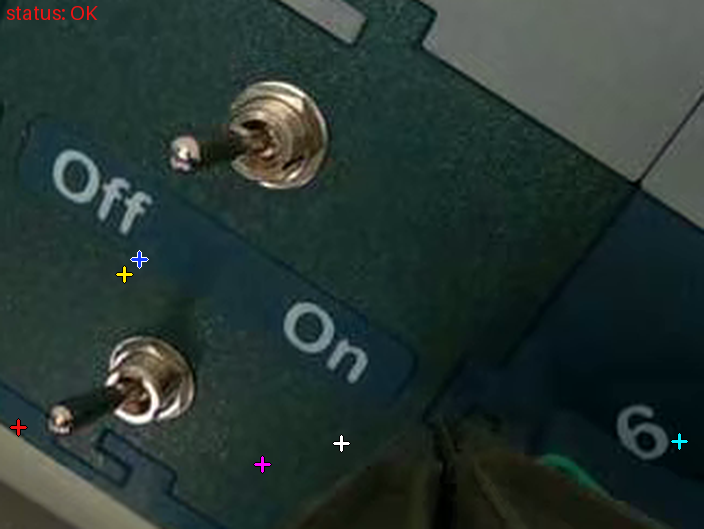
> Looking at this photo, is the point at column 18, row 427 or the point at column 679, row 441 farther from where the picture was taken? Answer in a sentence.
Of the point at column 18, row 427 and the point at column 679, row 441, the one sitting further away is the point at column 18, row 427.
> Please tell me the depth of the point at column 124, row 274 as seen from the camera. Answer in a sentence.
The photo places the point at column 124, row 274 at a depth of 0.163 meters.
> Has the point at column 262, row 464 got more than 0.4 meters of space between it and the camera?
No.
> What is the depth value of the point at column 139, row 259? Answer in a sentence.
The point at column 139, row 259 has a depth from the camera of 0.161 meters.
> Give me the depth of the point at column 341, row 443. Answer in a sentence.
The point at column 341, row 443 appears at a camera distance of 0.162 meters.
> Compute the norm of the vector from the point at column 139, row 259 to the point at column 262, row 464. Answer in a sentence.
Going straight from the point at column 139, row 259 to the point at column 262, row 464 covers 0.044 meters.
